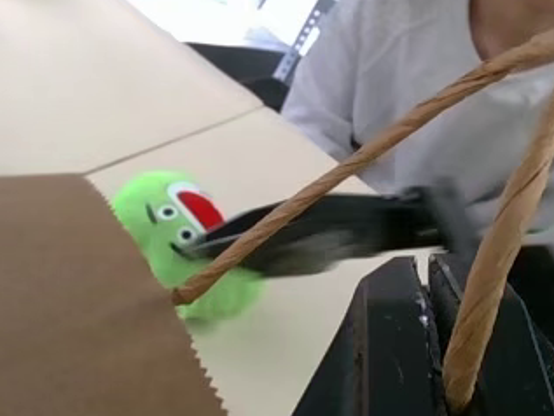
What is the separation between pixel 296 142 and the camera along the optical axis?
70.3cm

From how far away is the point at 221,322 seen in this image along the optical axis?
40.4cm

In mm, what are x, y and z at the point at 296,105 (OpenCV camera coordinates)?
(29, -141, 958)

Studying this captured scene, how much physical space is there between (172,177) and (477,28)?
0.54 m

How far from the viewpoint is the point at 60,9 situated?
621 mm

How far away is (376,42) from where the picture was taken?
0.88 m

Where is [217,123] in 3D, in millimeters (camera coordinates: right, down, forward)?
(-50, -75, 622)

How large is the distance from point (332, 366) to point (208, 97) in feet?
1.98

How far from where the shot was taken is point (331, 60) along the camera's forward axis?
91.9 centimetres

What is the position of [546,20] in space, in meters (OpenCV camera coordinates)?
(0.298, -0.209, 0.741)

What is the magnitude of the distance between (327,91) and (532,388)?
887mm

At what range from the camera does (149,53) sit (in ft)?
2.16

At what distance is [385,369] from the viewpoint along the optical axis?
6.5cm

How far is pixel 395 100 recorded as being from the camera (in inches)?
34.93

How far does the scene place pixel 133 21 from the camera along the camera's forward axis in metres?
0.69
